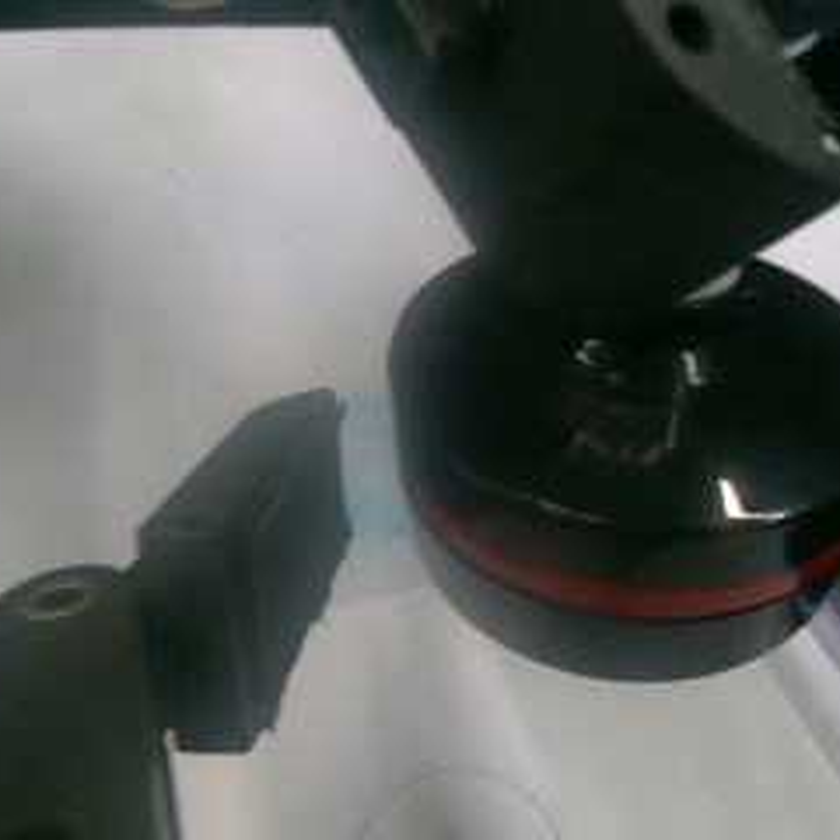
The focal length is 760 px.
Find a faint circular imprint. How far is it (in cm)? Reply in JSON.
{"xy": [453, 803], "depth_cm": 13.8}
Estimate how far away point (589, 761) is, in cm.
14.6
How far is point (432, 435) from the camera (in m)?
0.09
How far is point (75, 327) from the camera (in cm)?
21.6
